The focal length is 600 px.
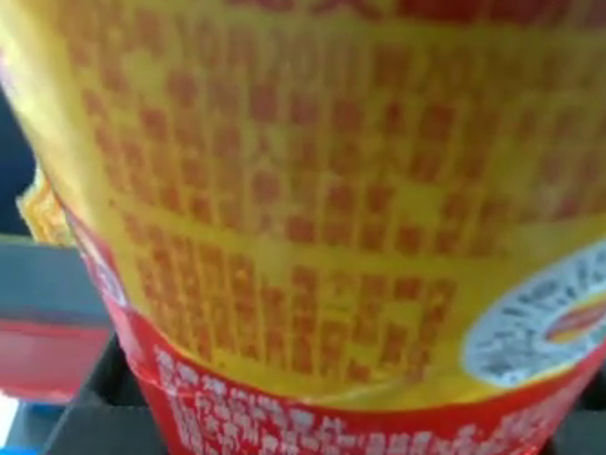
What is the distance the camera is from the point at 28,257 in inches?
11.02

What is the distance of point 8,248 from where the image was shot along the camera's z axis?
0.282 m

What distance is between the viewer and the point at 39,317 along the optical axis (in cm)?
26.1

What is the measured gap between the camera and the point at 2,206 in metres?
0.270

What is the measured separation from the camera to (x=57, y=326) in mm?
260

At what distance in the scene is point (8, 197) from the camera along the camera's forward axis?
10.50 inches

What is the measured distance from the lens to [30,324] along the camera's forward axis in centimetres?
25.9
